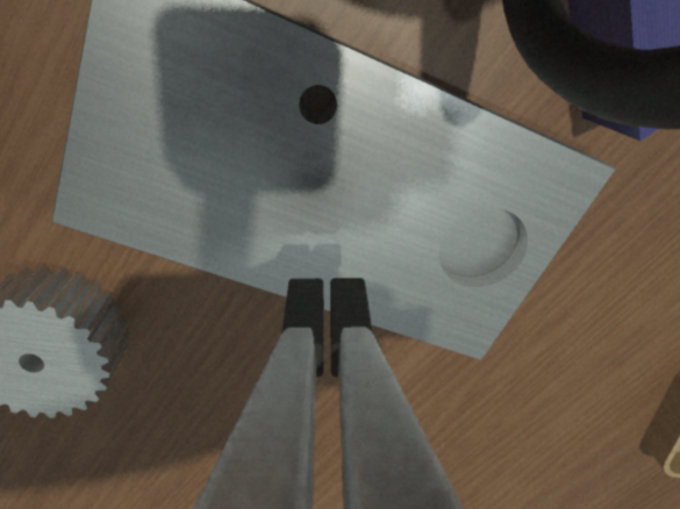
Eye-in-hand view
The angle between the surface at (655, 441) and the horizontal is 90 degrees.
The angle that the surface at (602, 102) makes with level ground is 88 degrees.
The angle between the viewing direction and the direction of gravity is 28 degrees.
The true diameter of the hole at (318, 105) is 0.01 meters.
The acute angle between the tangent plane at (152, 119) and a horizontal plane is 0 degrees.
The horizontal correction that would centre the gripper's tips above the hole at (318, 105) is 0.04 meters.
